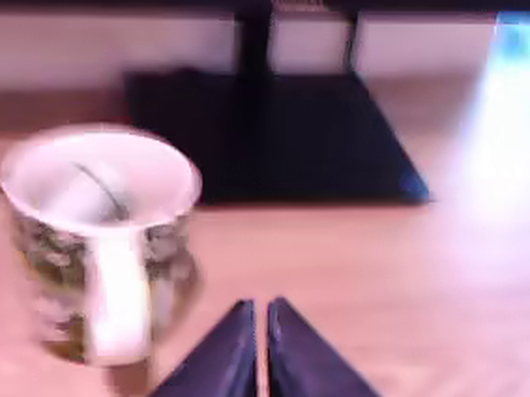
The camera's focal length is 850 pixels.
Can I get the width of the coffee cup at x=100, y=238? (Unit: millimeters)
Somewhere near 71 mm.

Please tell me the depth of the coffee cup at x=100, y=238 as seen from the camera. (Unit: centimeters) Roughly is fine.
34 cm or so.

